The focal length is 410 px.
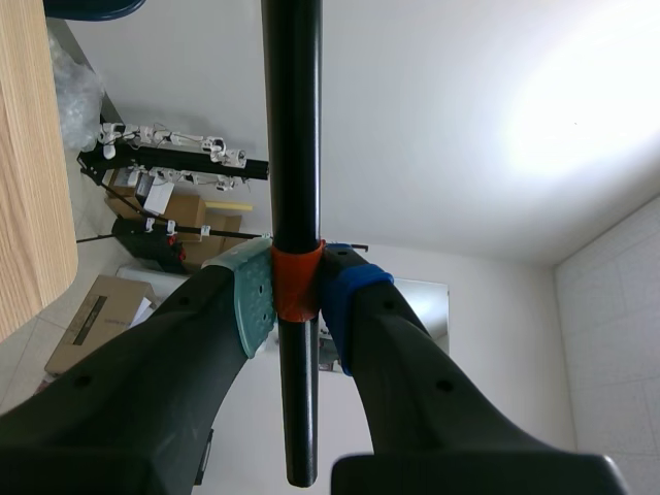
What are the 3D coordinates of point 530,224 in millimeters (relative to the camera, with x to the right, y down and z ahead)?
(1002, -108, 2073)

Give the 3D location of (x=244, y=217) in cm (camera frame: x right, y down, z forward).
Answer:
(-54.5, -16.8, 240.8)

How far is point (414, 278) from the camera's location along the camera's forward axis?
2459 mm

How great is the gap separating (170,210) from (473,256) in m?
1.76

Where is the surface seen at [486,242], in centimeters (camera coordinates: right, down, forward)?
(85.8, -1.4, 231.0)

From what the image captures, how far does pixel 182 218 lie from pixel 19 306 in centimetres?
169.8

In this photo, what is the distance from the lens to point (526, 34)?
46.98 inches

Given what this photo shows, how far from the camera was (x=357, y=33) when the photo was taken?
126.3 centimetres

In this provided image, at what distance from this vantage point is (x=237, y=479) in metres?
2.03

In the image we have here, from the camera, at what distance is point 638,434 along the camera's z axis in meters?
1.71

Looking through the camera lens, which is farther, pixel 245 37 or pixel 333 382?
pixel 333 382

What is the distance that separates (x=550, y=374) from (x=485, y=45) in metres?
1.82

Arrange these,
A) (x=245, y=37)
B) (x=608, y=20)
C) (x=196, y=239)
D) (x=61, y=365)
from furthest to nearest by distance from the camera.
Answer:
(x=196, y=239) > (x=61, y=365) > (x=245, y=37) > (x=608, y=20)

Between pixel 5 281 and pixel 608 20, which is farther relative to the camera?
pixel 608 20

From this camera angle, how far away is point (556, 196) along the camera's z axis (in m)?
1.84

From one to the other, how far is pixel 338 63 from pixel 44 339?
1.58 metres

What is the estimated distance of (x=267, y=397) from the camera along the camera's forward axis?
2215mm

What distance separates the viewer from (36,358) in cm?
159.1

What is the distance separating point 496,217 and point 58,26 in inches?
78.64

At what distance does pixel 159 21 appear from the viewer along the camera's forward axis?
51.67 inches

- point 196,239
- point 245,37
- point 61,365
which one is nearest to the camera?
point 245,37

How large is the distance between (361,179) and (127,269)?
129.5 cm

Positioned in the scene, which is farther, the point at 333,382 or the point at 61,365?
the point at 333,382
